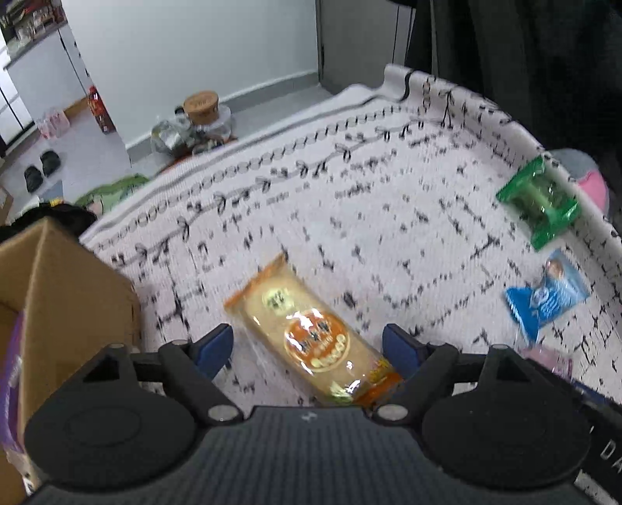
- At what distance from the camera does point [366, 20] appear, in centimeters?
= 73.4
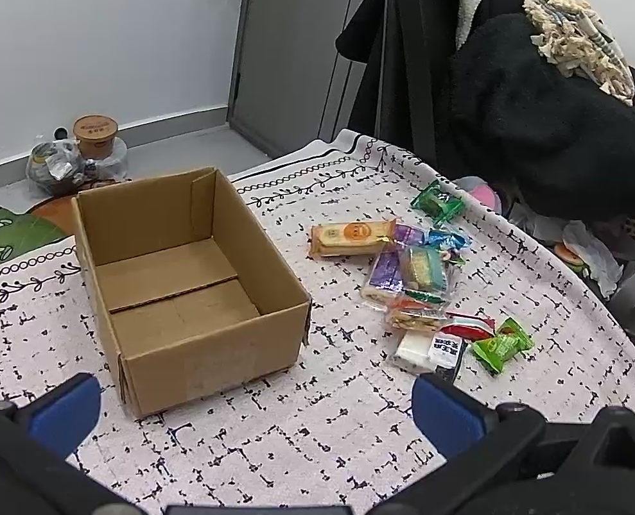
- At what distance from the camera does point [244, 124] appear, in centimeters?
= 170.5
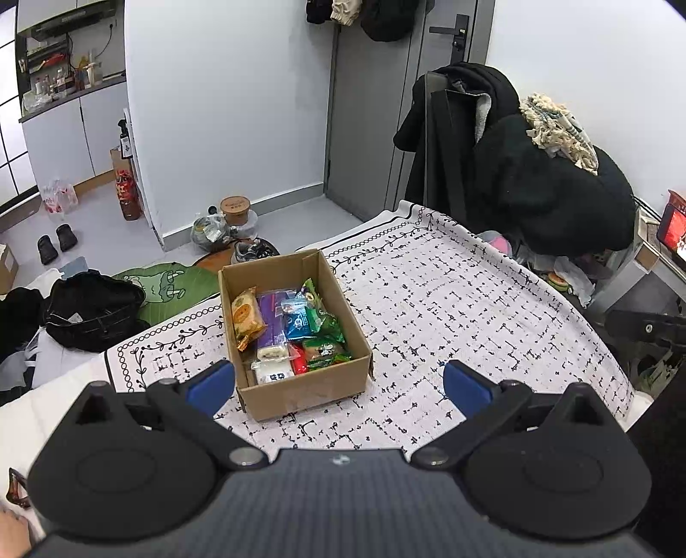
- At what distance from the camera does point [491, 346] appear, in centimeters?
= 47.3
